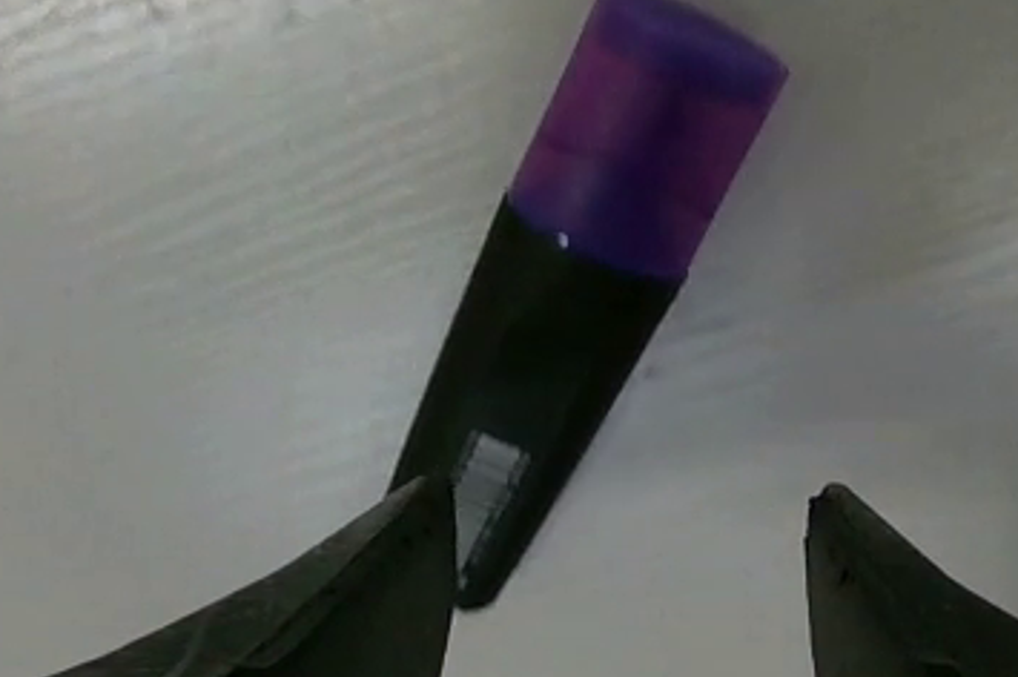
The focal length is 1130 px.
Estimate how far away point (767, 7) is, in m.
0.15
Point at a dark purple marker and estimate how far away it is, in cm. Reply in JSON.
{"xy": [655, 116], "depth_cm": 14.0}
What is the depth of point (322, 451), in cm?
18.4
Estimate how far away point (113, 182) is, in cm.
16.1
